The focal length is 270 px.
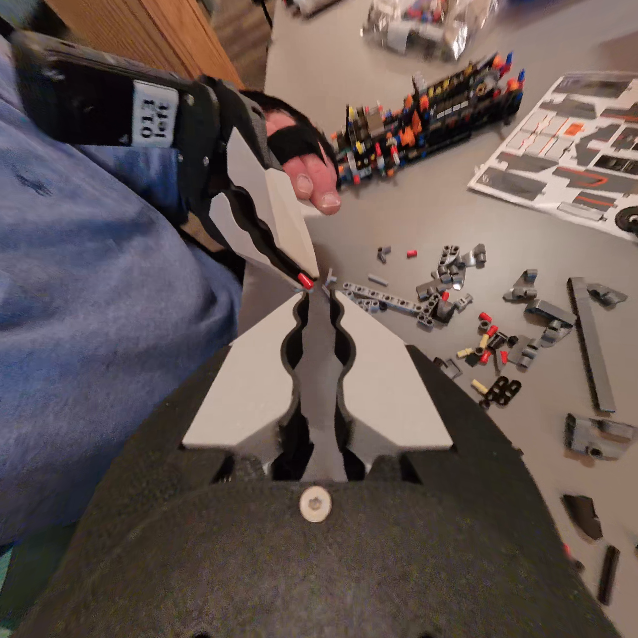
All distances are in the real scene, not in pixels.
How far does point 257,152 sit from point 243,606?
177 mm

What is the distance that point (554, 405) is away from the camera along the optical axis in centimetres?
19.7

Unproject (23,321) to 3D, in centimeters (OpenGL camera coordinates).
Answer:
(-24.8, -0.2, -22.4)

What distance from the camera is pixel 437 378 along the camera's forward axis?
0.267 ft

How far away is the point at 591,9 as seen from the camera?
11.76 inches

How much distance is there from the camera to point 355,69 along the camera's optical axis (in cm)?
43.0

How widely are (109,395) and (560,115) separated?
51.6cm

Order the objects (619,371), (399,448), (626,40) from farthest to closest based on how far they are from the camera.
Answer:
1. (626,40)
2. (619,371)
3. (399,448)

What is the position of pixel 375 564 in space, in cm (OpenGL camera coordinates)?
(0.9, -3.9, -4.2)

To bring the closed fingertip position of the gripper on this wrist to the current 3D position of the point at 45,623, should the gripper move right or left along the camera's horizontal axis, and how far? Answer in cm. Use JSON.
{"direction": "left", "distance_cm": 4.1}

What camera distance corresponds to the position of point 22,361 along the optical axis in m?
0.21

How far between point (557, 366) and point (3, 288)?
1.443 feet

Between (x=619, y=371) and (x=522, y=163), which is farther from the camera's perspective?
(x=522, y=163)

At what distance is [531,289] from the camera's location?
0.22m

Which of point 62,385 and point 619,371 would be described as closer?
point 619,371

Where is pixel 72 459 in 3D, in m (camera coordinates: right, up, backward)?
(-0.210, -0.120, -0.229)

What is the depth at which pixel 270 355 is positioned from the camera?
0.09 m

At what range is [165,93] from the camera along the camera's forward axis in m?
0.17

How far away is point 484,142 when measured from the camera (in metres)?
0.29

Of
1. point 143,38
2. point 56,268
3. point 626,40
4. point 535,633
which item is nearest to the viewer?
point 535,633

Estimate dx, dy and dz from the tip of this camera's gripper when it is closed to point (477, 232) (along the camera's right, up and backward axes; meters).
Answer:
(0.155, 0.070, -0.111)

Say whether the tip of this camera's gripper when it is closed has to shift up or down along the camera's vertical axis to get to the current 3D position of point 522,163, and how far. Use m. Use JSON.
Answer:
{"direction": "up", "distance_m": 0.140}

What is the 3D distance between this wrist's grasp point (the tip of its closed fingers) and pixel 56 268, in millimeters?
265

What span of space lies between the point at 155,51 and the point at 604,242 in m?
0.77

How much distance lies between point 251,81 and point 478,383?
2.89m

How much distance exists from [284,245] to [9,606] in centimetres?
50.7

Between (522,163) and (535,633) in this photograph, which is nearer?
(535,633)
